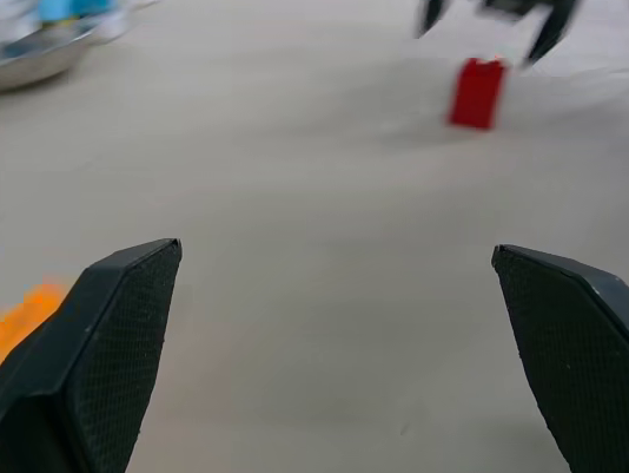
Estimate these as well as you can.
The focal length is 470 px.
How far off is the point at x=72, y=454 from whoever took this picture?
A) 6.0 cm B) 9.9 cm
A

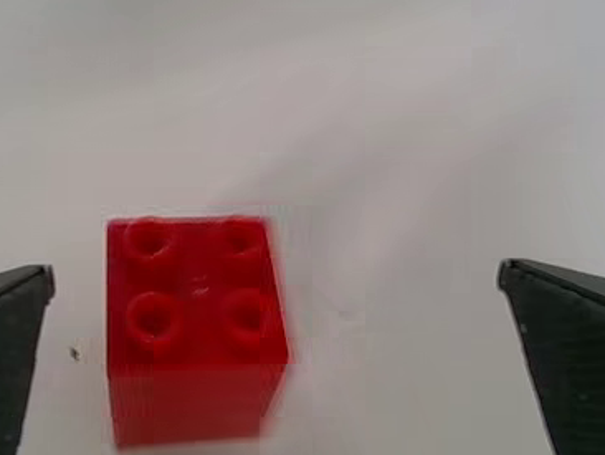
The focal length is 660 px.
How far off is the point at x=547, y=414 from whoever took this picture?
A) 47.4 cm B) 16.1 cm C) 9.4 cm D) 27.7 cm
C

